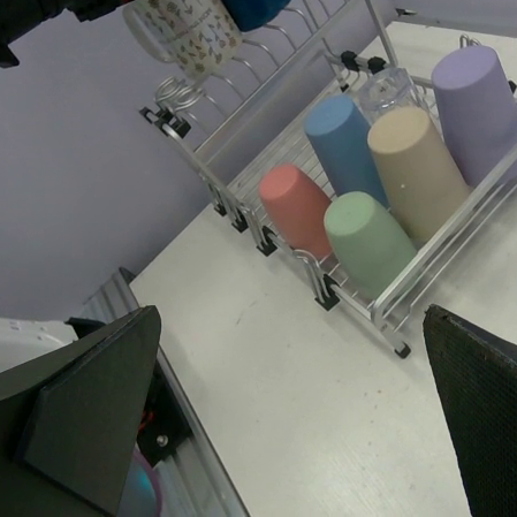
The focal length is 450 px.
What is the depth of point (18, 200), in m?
0.701
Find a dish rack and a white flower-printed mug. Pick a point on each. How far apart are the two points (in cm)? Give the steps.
Dish rack: pixel (234, 199), depth ~ 58.2 cm
White flower-printed mug: pixel (183, 24), depth ~ 48.1 cm
Gap in the image plane ~ 18.2 cm
Depth gap = 58.2 - 48.1 = 10.1 cm
Straight-line distance = sqrt(gap in the image plane**2 + depth gap**2) = sqrt(18.2**2 + 10.1**2) = 20.8 cm
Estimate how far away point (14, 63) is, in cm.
38.9
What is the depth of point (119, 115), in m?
0.722
